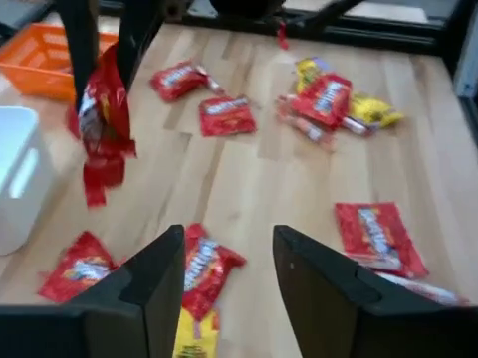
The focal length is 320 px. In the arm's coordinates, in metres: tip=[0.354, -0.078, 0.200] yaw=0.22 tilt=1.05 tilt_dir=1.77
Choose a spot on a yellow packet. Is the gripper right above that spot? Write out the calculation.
Yellow packet: pixel (196, 333)
Where the gripper would land: below the picture
Gap right in the picture ≈ -0.008 m
Gap up in the picture ≈ 0.021 m
Picture right, in the arm's axes = (cos(yaw), sin(yaw)) = (cos(0.22), sin(0.22)) = (0.976, 0.218)
Picture up, in the arm's axes = (-sin(yaw), cos(yaw)) = (-0.218, 0.976)
Move = gap right × picture right + gap up × picture up = -0.008 × (0.976, 0.218) + 0.021 × (-0.218, 0.976) = (-0.012, 0.019) m
Target = tip + move = (0.354, -0.078) + (-0.012, 0.019) = (0.342, -0.059) m
Length of the move = √((-0.012)² + 0.019²) = 0.022 m
Lined up (within 0.02 m)? 0.022 ≥ 0.02, so no
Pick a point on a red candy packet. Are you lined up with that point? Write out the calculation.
Red candy packet: pixel (212, 259)
Where the gripper would land: below the picture
Gap right in the picture ≈ 0.007 m
Gap up in the picture ≈ 0.088 m
Picture right, in the arm's axes = (cos(yaw), sin(yaw)) = (cos(0.22), sin(0.22)) = (0.976, 0.218)
Picture up, in the arm's axes = (-sin(yaw), cos(yaw)) = (-0.218, 0.976)
Move = gap right × picture right + gap up × picture up = 0.007 × (0.976, 0.218) + 0.088 × (-0.218, 0.976) = (-0.012, 0.087) m
Target = tip + move = (0.354, -0.078) + (-0.012, 0.087) = (0.342, 0.009) m
Length of the move = √((-0.012)² + 0.087²) = 0.088 m
Lined up (within 0.02 m)? 0.088 ≥ 0.02, so no
